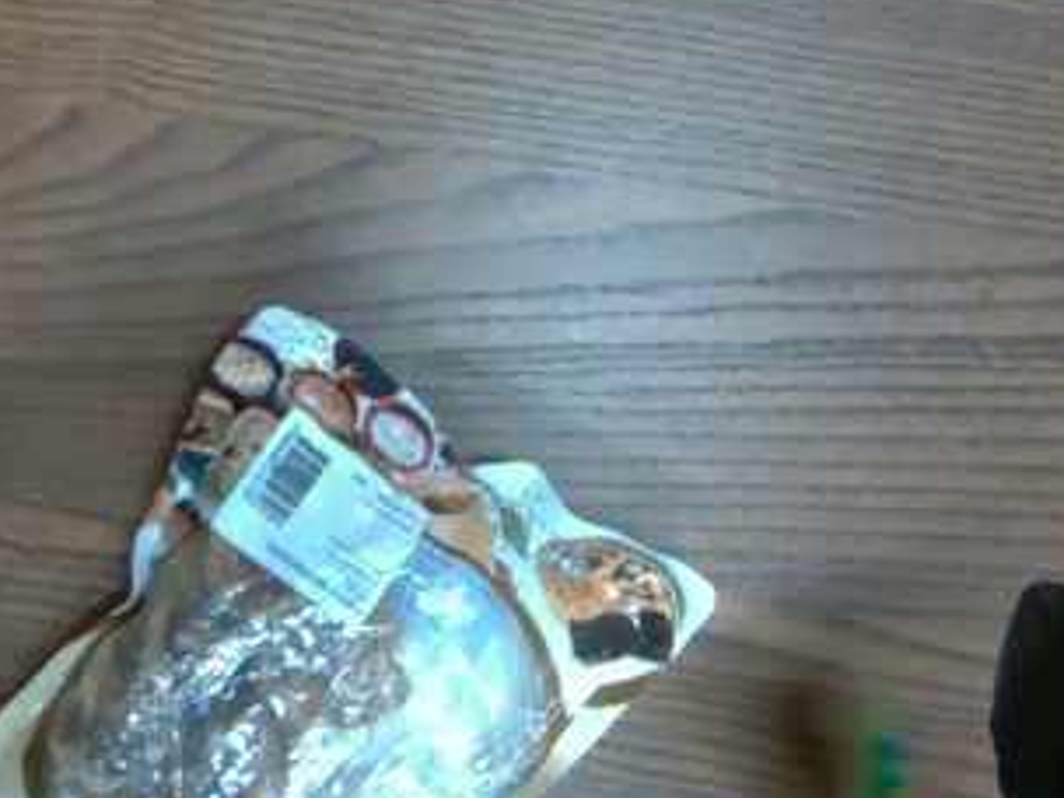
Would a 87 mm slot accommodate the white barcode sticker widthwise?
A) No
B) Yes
B
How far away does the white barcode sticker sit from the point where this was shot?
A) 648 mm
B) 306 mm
B
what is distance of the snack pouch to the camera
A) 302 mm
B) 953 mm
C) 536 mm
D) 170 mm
A
